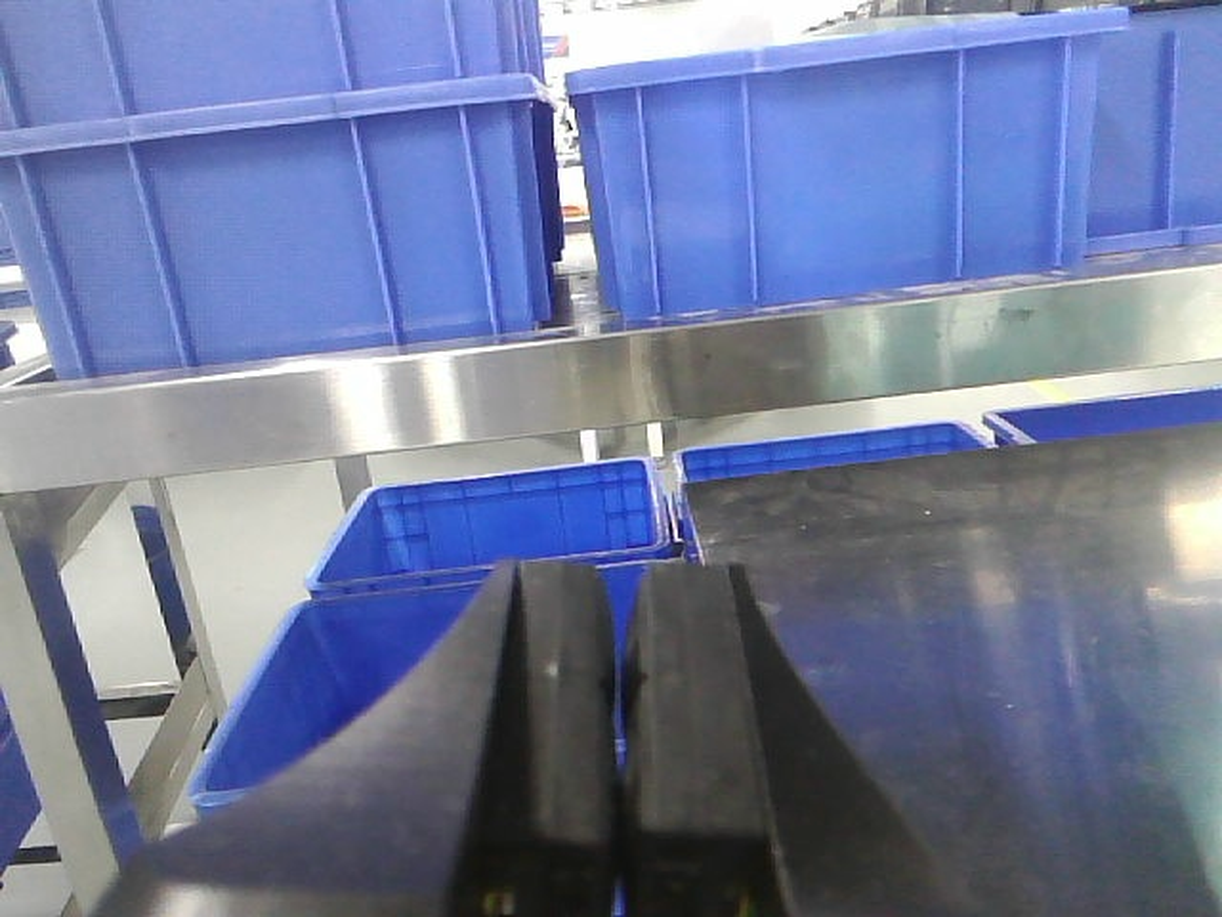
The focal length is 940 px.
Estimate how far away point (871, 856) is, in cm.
7.0
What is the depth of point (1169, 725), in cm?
34.0
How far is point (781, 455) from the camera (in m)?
1.316
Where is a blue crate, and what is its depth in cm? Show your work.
Location: (837, 163)
Edges: (590, 198), (1090, 133)
Apparent size = sqrt((1090 - 590)^2 + (198 - 133)^2) = 504 px
Physical size: about 32.4 cm
Depth = focal length * physical size / apparent size = 940 * 32.4 / 504 = 60.4 cm
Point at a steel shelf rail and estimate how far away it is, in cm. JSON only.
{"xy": [1135, 310], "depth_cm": 57.1}
